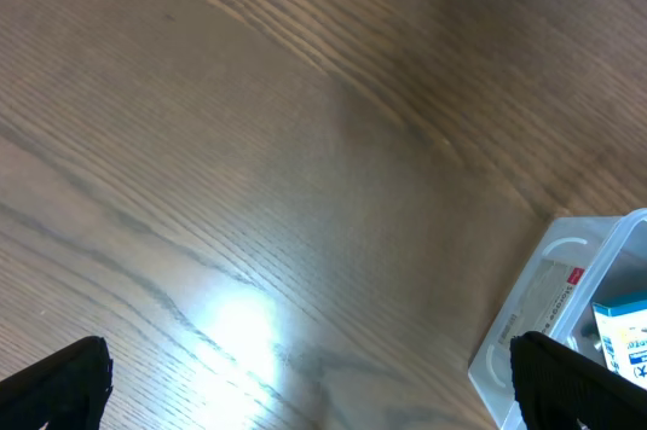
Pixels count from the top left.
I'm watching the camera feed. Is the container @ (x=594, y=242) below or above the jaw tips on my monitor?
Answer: above
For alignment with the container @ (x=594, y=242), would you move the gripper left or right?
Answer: right
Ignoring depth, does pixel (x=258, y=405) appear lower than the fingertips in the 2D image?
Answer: yes
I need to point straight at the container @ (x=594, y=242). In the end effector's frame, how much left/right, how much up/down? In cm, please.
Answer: 18.5 cm right, 6.3 cm down
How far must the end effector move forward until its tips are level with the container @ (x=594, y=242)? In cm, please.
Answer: about 16.1 cm
